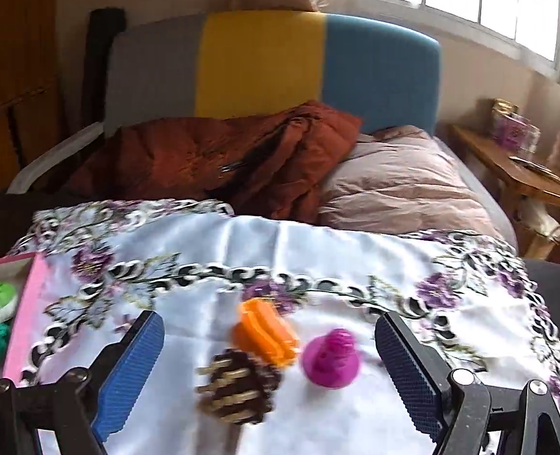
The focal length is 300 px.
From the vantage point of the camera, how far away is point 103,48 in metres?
0.850

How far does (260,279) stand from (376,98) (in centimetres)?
70.0

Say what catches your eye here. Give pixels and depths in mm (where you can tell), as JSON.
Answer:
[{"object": "magenta cone", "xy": [331, 357], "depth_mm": 231}, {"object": "rust quilt", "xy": [222, 159], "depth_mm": 621}, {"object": "wooden side table", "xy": [527, 178]}]

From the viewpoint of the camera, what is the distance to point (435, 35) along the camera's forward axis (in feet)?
2.887

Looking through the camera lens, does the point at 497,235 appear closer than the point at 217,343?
No

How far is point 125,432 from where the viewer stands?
0.174 m

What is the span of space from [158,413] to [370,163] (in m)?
0.583

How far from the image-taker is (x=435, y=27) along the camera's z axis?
0.865 metres

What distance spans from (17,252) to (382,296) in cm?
51.5

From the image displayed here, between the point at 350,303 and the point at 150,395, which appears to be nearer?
the point at 150,395

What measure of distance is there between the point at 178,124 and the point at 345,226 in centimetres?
54.8

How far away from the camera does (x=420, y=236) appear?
451mm

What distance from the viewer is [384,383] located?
236mm

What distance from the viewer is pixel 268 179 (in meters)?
0.609

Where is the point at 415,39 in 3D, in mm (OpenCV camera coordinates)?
(422, -577, 715)

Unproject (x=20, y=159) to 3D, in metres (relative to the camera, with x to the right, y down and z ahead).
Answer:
(-1.135, -0.309, 0.911)

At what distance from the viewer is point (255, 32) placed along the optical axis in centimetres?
75.1

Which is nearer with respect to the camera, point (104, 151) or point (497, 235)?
point (497, 235)
